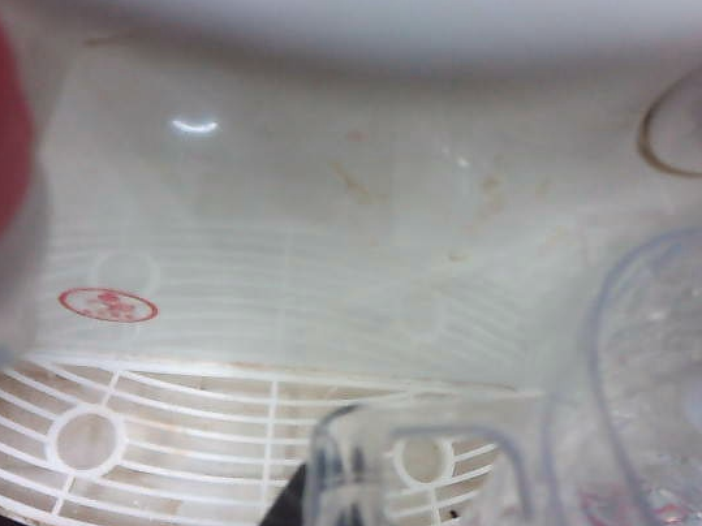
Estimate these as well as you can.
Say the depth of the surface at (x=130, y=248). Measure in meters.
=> Estimated at 0.139 m.
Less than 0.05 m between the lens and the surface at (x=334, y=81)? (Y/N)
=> N
